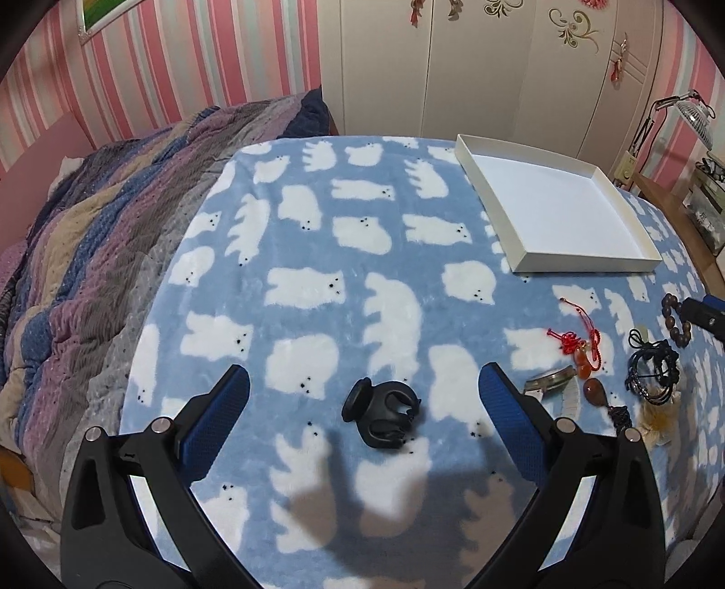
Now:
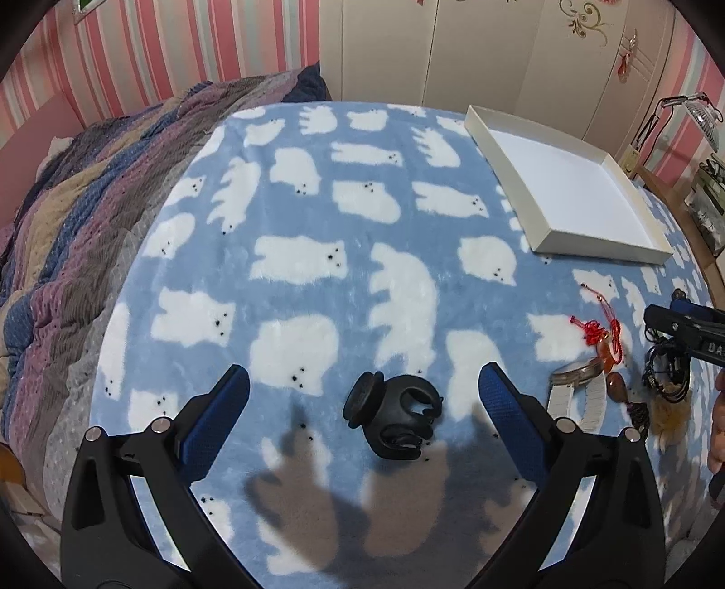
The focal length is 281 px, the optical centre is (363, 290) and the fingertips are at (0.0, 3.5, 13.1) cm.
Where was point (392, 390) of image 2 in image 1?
[379, 393]
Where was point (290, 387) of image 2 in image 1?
[298, 392]
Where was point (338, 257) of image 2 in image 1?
[337, 285]
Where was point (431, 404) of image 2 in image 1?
[411, 405]
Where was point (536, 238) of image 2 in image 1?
[514, 260]
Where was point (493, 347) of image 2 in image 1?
[470, 359]
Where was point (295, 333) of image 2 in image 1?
[303, 349]
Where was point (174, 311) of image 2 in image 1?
[200, 332]
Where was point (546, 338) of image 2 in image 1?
[522, 350]
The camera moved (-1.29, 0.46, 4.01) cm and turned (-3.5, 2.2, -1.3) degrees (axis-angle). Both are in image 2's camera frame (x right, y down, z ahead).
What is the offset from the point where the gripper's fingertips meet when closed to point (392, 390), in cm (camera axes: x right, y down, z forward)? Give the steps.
Same point in image 1: (379, 393)
Lens distortion: small
Corrected for the turn = (379, 393) rotated by (3.5, -2.2, 1.3) degrees = (366, 374)
Parallax in x = 366 - 392 = -26 px
Pixels from centre = 366 - 363 = 3 px
Depth = (focal length × move right - pixels from centre × move ahead) / parallax = (281 × (-1.29) - 3 × 4.01) / (-26) = (-362.49 - 12.03) / (-26) = -374.52 / (-26) = 14.4 cm
Right of the camera ≈ 1.6 cm
Down from the camera ≈ 5.4 cm
From the fingertips = (right, down, depth) - fingertips = (1.6, 5.4, 14.4) - (0.0, 3.5, 13.1) = (1.6, 1.9, 1.3) cm
Between the fingers? no
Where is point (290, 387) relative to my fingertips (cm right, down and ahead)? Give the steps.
Same point in image 1: (298, 392)
Lens distortion: too large to triangulate
Depth ≈ 16.0 cm
Right of the camera ≈ -4.4 cm
Down from the camera ≈ 5.9 cm
From the fingertips = (right, down, depth) - fingertips = (-4.4, 5.9, 16.0) - (0.0, 3.5, 13.1) = (-4.4, 2.4, 2.9) cm
Between the fingers? no
